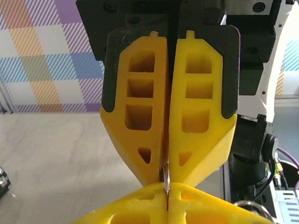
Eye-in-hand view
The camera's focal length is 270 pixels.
Q1. Which one is closer up, pixel (97, 171) or pixel (44, 138)?
A1. pixel (97, 171)

Q2. Estimate the camera's range to pixel (100, 149). I need it in inches. Round it. Write numbers in words.
A2. twenty-six inches

Q3. is pixel (14, 90) more distant from the lens than pixel (162, 6)
A3. yes

Q4. More than 2 inches between the camera and pixel (160, 124)?
A4. yes

Q5. Let me know the depth of pixel (265, 214). I need it in inches. Round it. Write numbers in words.
A5. seventeen inches

